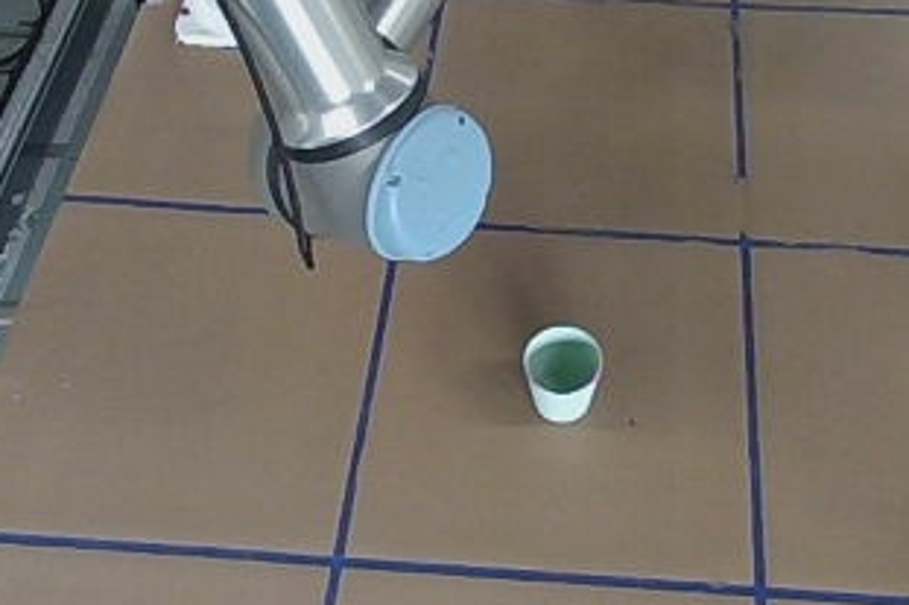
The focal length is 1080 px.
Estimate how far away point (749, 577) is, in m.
1.013
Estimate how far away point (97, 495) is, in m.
1.060
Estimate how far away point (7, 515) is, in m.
1.048
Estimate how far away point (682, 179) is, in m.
1.292
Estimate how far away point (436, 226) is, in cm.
79.9
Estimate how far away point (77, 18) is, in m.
2.541
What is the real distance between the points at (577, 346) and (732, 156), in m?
0.365
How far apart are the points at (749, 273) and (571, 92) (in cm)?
34.1
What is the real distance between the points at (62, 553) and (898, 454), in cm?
82.1
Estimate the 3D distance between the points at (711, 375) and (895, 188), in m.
0.351
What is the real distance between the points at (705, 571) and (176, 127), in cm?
82.8
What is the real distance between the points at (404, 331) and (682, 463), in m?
0.326
